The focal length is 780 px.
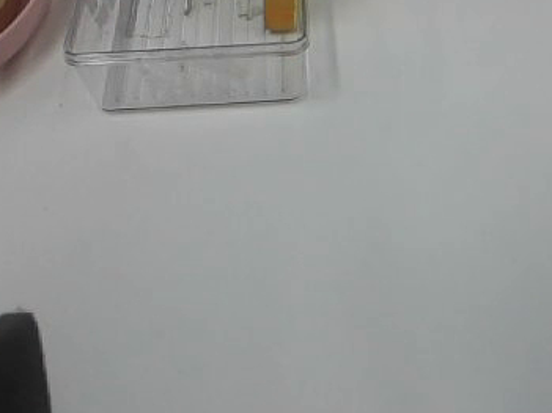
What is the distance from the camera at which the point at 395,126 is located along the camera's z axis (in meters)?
0.437

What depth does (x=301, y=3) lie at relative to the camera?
1.518ft

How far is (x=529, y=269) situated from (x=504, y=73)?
136 millimetres

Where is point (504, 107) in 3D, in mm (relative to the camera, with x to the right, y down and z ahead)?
(130, -56, 438)

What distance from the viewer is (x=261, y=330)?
0.369 m

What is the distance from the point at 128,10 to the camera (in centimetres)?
51.1

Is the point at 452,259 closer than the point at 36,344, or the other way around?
the point at 36,344

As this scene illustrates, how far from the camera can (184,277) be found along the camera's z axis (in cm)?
39.0

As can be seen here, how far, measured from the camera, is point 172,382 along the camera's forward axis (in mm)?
358

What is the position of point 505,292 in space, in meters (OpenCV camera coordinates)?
(0.108, 0.041, 0.369)

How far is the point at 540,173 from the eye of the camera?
0.409 m

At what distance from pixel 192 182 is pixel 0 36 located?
15.0cm

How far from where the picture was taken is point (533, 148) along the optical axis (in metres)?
0.419

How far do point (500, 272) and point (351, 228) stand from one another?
0.076 m

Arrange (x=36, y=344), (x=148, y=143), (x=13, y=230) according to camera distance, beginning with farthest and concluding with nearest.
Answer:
(x=148, y=143)
(x=13, y=230)
(x=36, y=344)

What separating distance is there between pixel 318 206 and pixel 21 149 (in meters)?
0.171

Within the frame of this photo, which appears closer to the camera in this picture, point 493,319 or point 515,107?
point 493,319

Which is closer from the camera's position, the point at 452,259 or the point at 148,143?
the point at 452,259

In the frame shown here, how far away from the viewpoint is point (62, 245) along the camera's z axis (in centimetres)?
40.7

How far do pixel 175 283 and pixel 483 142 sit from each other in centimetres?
18.1

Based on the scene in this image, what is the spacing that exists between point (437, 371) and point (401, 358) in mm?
17

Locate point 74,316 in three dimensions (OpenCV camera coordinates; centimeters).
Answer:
(-9.4, 5.1, 38.2)

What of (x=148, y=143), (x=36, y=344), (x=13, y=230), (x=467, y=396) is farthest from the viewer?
(x=148, y=143)
